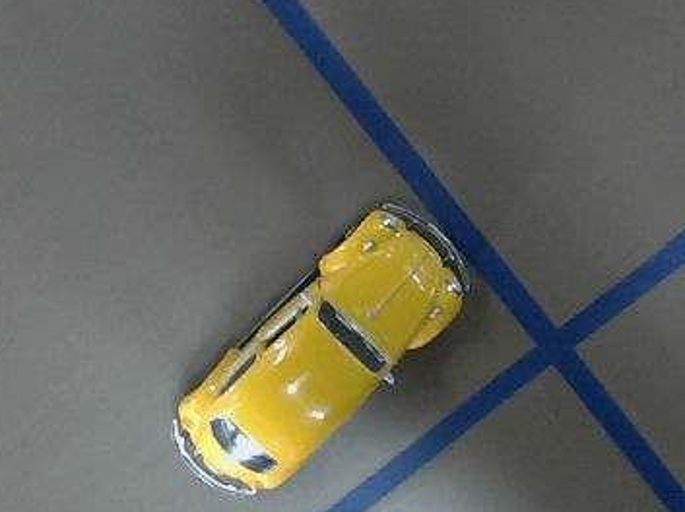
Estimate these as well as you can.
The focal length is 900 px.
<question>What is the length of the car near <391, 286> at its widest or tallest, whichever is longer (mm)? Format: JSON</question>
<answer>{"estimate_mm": 133}</answer>
